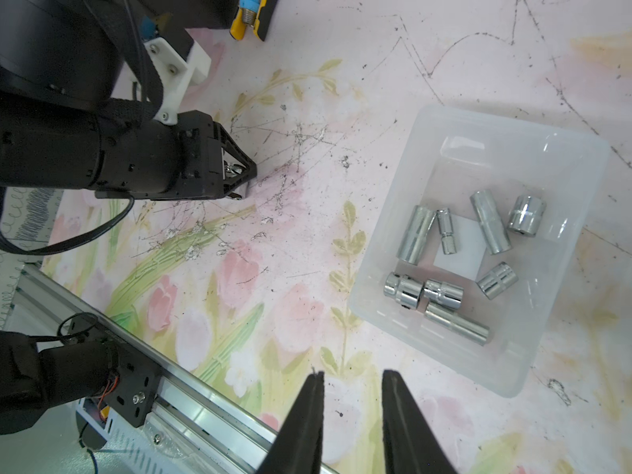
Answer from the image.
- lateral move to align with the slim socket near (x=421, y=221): right 60 millimetres
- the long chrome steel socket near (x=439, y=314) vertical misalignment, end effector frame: down 63 millimetres
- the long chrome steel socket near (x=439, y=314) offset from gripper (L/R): right 71 millimetres
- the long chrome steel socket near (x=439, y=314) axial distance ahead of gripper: 104 millimetres
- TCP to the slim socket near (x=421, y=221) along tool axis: 149 millimetres
